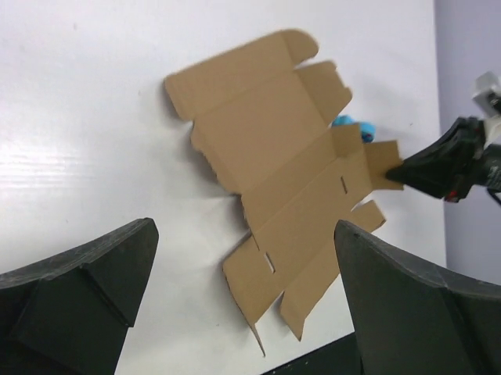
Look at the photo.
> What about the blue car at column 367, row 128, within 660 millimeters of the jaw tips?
yep
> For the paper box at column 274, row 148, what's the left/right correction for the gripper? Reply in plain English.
For the paper box at column 274, row 148: 27 millimeters right.
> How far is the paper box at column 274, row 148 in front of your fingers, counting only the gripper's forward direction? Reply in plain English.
191 millimeters ahead.
